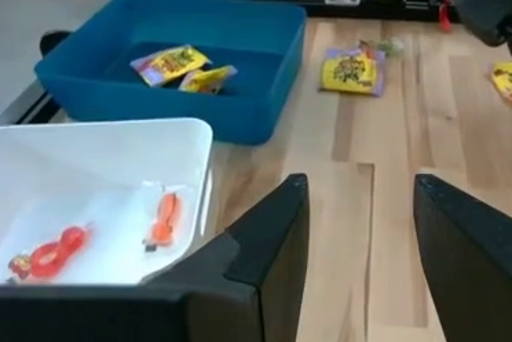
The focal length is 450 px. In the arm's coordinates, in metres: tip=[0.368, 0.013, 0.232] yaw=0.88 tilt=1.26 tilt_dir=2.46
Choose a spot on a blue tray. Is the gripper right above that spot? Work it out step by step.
Blue tray: pixel (242, 108)
Going straight down, the gripper lands: below the picture
Error right in the picture ≈ -0.089 m
Error up in the picture ≈ 0.260 m
Picture right, in the arm's axes = (cos(yaw), sin(yaw)) = (cos(0.88), sin(0.88)) = (0.637, 0.771)
Picture up, in the arm's axes = (-sin(yaw), cos(yaw)) = (-0.771, 0.637)
Move = error right · picture right + error up · picture up = -0.089 · (0.637, 0.771) + 0.260 · (-0.771, 0.637) = (-0.257, 0.097) m
Target = tip + move = (0.368, 0.013) + (-0.257, 0.097) = (0.111, 0.110) m
Length of the move = √((-0.257)² + 0.097²) = 0.275 m
Lined up (within 0.02 m)? 0.275 ≥ 0.02, so no
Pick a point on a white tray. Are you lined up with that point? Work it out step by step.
White tray: pixel (43, 186)
Going straight down, the gripper lands: below the picture
Error right in the picture ≈ -0.263 m
Error up in the picture ≈ 0.195 m
Picture right, in the arm's axes = (cos(yaw), sin(yaw)) = (cos(0.88), sin(0.88)) = (0.637, 0.771)
Picture up, in the arm's axes = (-sin(yaw), cos(yaw)) = (-0.771, 0.637)
Move = error right · picture right + error up · picture up = -0.263 · (0.637, 0.771) + 0.195 · (-0.771, 0.637) = (-0.318, -0.079) m
Target = tip + move = (0.368, 0.013) + (-0.318, -0.079) = (0.050, -0.066) m
Length of the move = √((-0.318)² + (-0.079)²) = 0.328 m
Lined up (within 0.02 m)? 0.328 ≥ 0.02, so no
